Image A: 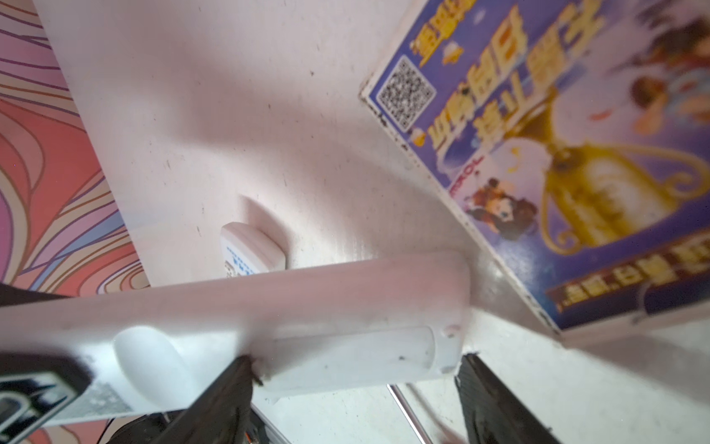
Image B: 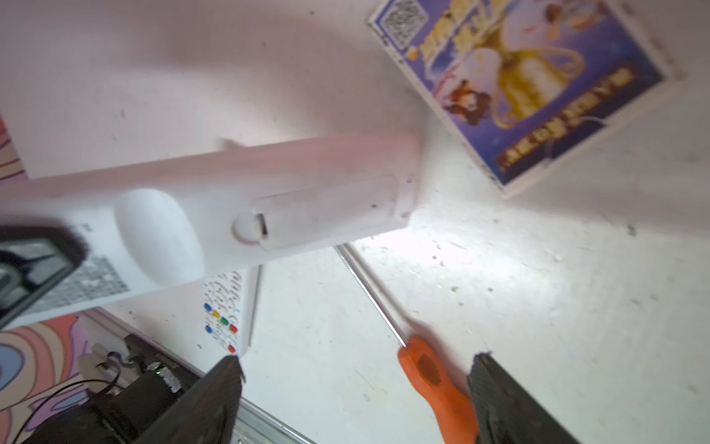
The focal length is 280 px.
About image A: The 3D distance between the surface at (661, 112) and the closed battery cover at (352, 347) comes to 9.0 centimeters.
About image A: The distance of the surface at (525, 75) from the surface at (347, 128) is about 7.0 centimeters.
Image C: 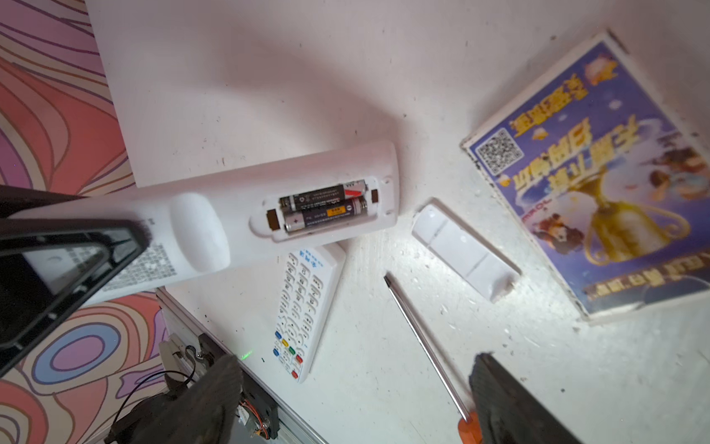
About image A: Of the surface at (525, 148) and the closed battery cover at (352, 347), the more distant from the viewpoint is the closed battery cover at (352, 347).
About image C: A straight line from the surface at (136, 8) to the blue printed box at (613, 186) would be 44.2 centimeters long.
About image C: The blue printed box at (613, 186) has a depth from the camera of 9.9 centimeters.
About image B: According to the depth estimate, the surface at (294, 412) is 29.5 centimeters from the camera.
